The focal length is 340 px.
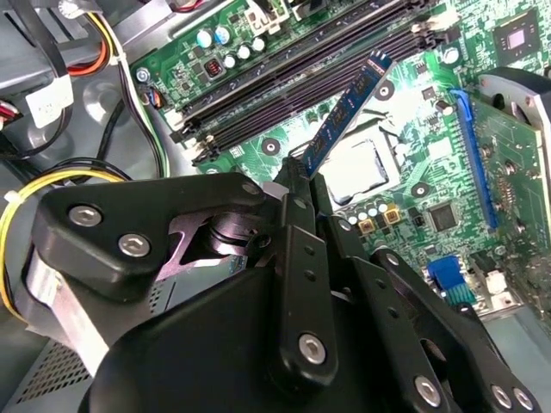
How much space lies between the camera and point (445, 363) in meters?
0.095

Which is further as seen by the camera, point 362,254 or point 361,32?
point 361,32

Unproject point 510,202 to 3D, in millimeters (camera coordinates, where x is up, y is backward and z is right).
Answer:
(1, -191, 133)

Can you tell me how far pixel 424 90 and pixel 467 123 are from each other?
0.101 feet

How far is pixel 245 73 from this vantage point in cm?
18.7

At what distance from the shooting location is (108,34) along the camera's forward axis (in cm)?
17.0

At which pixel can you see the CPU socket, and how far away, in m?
[363, 167], 0.220 m

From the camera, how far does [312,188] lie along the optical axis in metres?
0.157

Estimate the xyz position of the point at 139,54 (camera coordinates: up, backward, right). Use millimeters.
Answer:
(87, -198, -79)

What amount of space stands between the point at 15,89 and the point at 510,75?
20.4 centimetres

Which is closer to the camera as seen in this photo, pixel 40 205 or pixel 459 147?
pixel 40 205

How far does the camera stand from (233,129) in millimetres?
208

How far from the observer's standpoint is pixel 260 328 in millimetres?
73

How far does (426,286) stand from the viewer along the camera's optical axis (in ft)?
0.380

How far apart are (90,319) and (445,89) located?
210 mm

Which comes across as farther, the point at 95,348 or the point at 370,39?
the point at 370,39

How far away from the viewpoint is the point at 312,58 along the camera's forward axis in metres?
0.186

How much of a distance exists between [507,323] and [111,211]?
263 millimetres

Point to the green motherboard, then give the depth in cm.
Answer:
(430, 163), 22.3 cm
